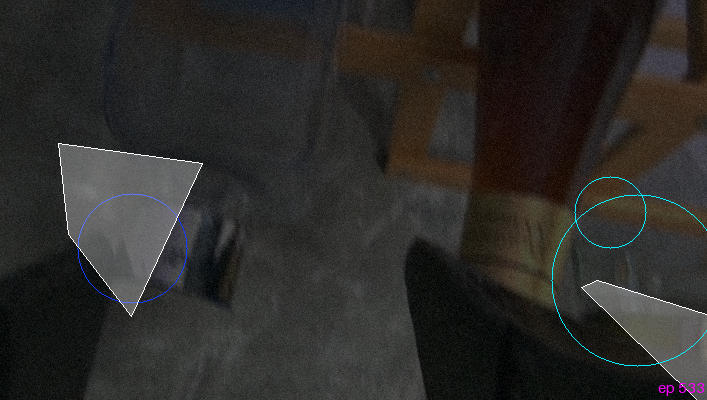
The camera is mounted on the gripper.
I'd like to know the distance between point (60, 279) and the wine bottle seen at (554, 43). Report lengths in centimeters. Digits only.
14.2

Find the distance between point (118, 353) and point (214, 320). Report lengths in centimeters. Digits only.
4.4

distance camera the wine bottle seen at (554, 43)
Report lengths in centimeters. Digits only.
16.0

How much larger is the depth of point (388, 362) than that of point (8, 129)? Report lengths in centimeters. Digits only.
13.4

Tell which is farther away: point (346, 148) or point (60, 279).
point (346, 148)

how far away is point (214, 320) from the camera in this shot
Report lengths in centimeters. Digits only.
23.0

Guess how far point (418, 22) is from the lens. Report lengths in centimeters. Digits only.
20.1

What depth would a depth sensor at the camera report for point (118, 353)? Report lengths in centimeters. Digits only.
19.7

